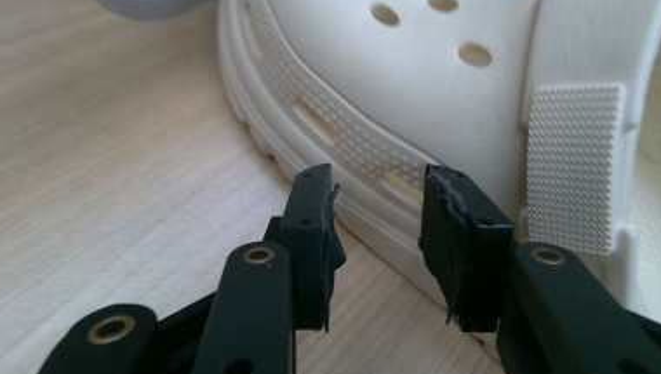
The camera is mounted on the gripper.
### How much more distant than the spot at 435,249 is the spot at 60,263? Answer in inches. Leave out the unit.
1.4

